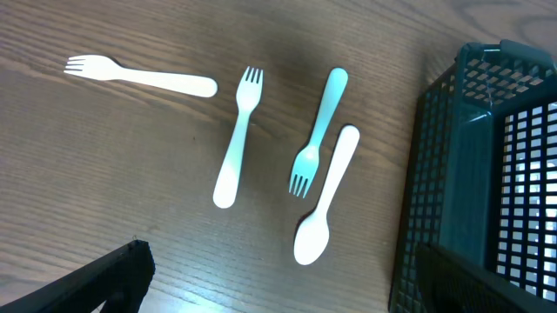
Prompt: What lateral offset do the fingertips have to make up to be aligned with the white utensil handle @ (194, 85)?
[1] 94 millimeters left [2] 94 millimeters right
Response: 1

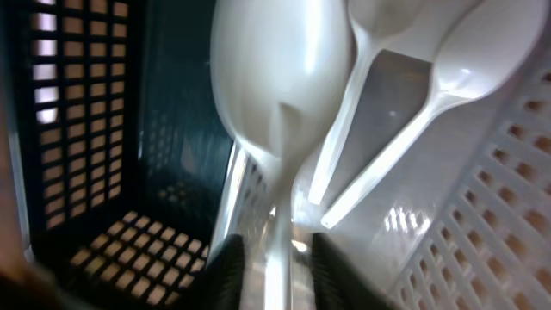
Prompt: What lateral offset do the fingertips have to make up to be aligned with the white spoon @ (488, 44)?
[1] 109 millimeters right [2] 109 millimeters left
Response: 1

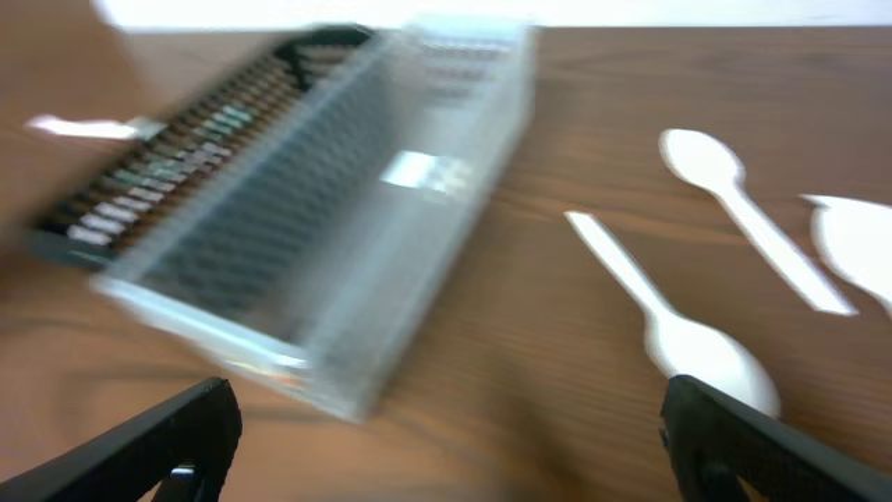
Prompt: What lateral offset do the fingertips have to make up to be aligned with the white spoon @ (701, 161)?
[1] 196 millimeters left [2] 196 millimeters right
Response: 2

